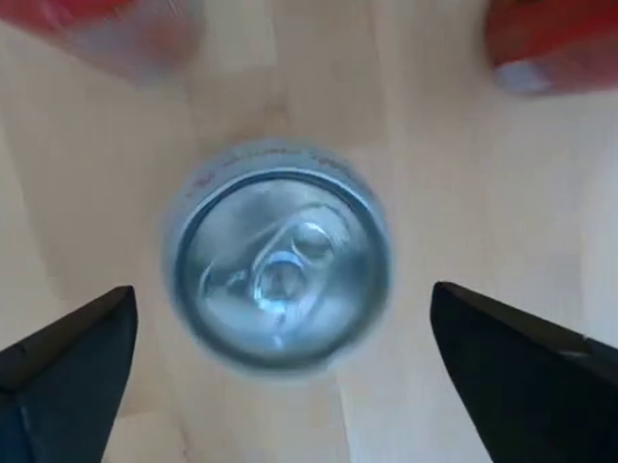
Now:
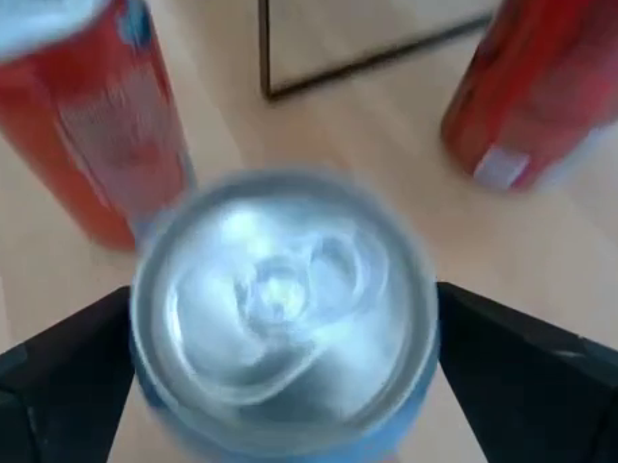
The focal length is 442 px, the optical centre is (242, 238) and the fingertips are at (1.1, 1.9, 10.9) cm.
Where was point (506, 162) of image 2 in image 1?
[530, 77]
